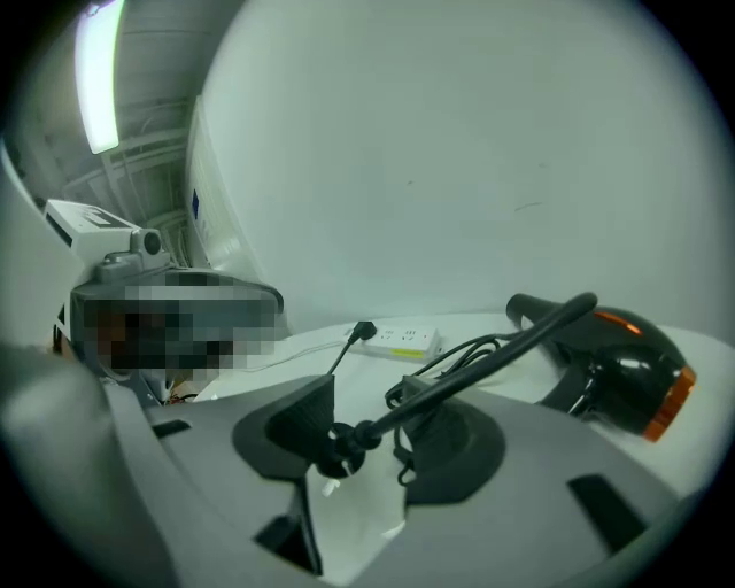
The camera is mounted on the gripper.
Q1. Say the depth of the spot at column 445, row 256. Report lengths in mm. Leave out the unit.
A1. 251

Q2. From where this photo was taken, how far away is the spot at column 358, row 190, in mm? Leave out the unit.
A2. 260

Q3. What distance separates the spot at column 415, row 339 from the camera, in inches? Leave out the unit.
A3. 10.2

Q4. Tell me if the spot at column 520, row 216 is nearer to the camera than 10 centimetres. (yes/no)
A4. No.

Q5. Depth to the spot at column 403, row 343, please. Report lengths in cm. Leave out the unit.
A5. 26.3

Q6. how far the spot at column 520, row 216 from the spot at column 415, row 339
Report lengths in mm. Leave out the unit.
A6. 226

